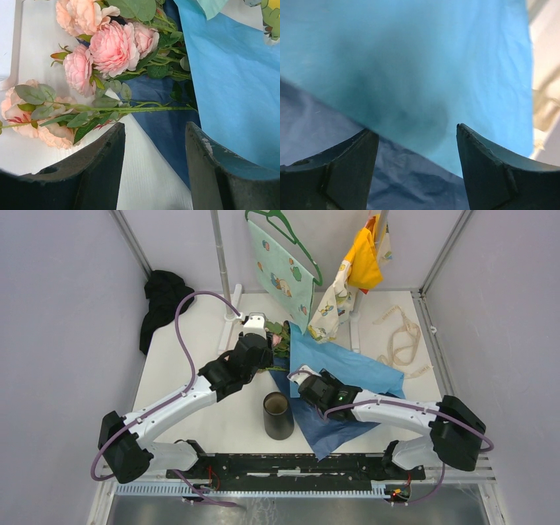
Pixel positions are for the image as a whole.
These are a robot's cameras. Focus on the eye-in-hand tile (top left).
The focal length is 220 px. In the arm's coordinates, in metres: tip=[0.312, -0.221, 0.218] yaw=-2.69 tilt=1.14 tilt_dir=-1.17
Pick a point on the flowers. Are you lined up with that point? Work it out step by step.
Flowers: pixel (106, 48)
Where the gripper would land if lowered straight down: (139, 144)
Offset right in the image ≈ -0.047 m
Offset up in the image ≈ 0.111 m
Image right, in the arm's axes = (cos(yaw), sin(yaw)) = (cos(-2.69), sin(-2.69)) = (-0.900, -0.436)
Image up, in the arm's axes = (-sin(yaw), cos(yaw)) = (0.436, -0.900)
Move = offset right × image right + offset up × image up = -0.047 × (-0.900, -0.436) + 0.111 × (0.436, -0.900) = (0.091, -0.079) m
Goal = tip + move = (0.312, -0.221) + (0.091, -0.079) = (0.403, -0.300) m
Length of the move = √(0.091² + (-0.079)²) = 0.121 m
Lined up (within 0.02 m)? 0.121 ≥ 0.02, so no
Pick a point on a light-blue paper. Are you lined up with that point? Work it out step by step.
Light-blue paper: pixel (274, 84)
Where the gripper would land if lowered straight down: (139, 144)
Offset right in the image ≈ 0.222 m
Offset up in the image ≈ 0.097 m
Image right, in the arm's axes = (cos(yaw), sin(yaw)) = (cos(-2.69), sin(-2.69)) = (-0.900, -0.436)
Image up, in the arm's axes = (-sin(yaw), cos(yaw)) = (0.436, -0.900)
Move = offset right × image right + offset up × image up = 0.222 × (-0.900, -0.436) + 0.097 × (0.436, -0.900) = (-0.158, -0.184) m
Goal = tip + move = (0.312, -0.221) + (-0.158, -0.184) = (0.154, -0.405) m
Length of the move = √((-0.158)² + (-0.184)²) = 0.243 m
Lined up (within 0.02 m)? 0.243 ≥ 0.02, so no
